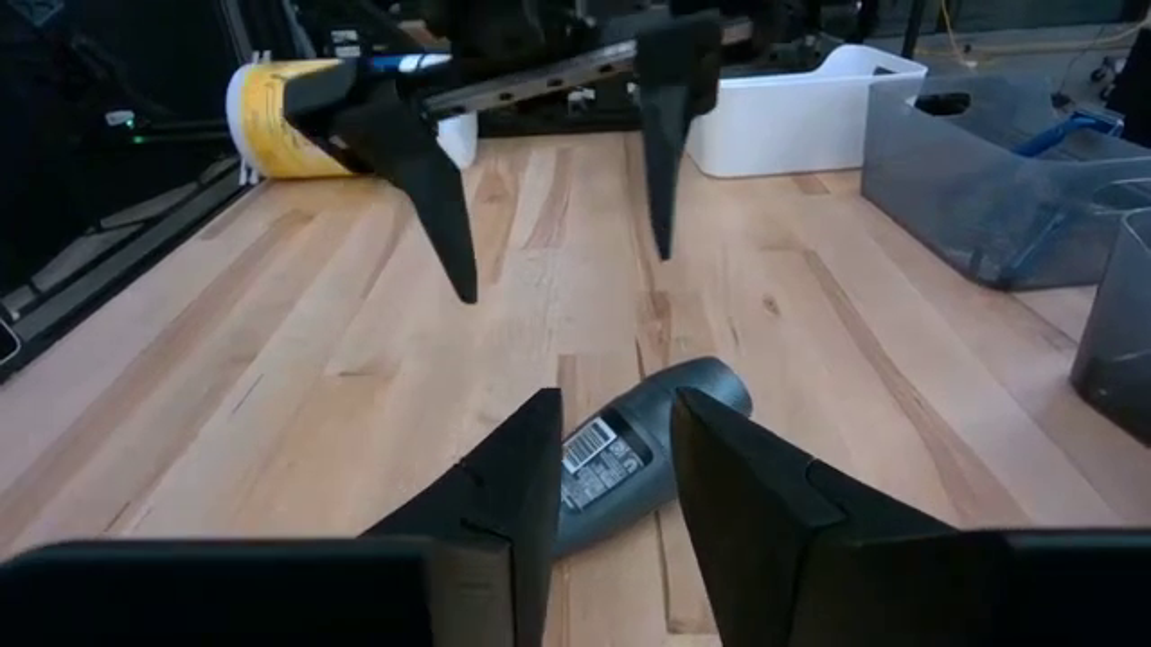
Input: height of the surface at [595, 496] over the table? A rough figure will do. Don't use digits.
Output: Twenty-five millimetres.
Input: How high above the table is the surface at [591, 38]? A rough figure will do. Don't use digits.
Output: One hundred sixty-two millimetres.
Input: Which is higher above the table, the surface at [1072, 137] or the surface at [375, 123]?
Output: The surface at [375, 123].
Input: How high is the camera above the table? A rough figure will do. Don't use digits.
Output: One hundred ninety-eight millimetres.
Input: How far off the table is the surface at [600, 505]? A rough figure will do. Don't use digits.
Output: Twenty-two millimetres.
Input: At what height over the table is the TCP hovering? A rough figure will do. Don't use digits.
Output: One hundred twenty-one millimetres.
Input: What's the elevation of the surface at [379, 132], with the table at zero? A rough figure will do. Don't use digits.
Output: One hundred forty millimetres.
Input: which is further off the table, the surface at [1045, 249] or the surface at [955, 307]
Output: The surface at [1045, 249].
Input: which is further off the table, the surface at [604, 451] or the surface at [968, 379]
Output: The surface at [604, 451].
